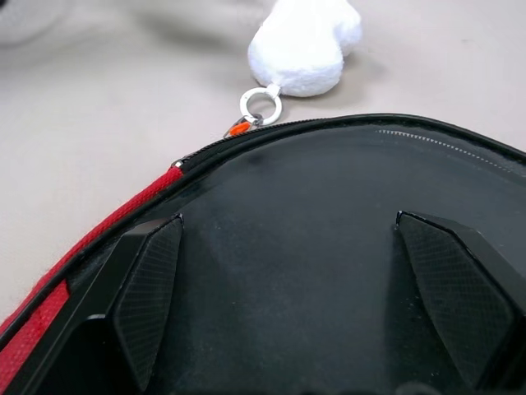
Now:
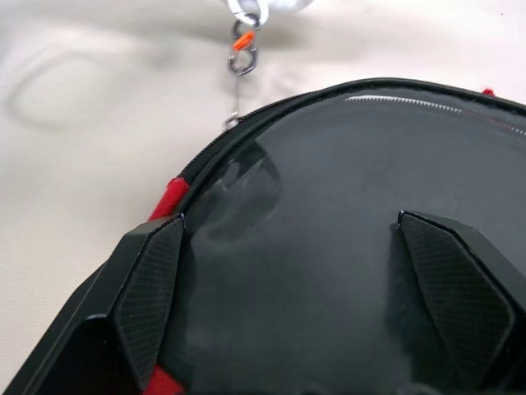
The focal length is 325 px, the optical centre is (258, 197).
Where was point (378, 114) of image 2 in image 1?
[387, 172]
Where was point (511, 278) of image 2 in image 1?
on the gripper
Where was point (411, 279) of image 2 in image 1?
on the gripper
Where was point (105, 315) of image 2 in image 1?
on the gripper
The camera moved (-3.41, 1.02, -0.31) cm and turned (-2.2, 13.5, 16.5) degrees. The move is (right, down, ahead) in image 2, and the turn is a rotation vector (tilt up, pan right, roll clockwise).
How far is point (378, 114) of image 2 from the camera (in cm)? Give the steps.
In image 1: (387, 172)
Lens distortion: small
With the camera's turn undone = (387, 172) rotated by (2.2, -13.5, -16.5) degrees = (293, 138)
Shift in x = 293 - 378 = -85 px
Pixels from centre = 293 - 258 = 35 px
Depth = (focal length * move right - pixels from centre * move ahead) / shift = (325 * (-3.41) - 35 * (-0.31)) / (-85) = (-1108.25 - (-10.85)) / (-85) = -1097.4 / (-85) = 12.9 cm
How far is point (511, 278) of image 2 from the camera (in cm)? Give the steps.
In image 1: it moves with the camera, so can't triangulate
Depth by eye: about 6.1 cm
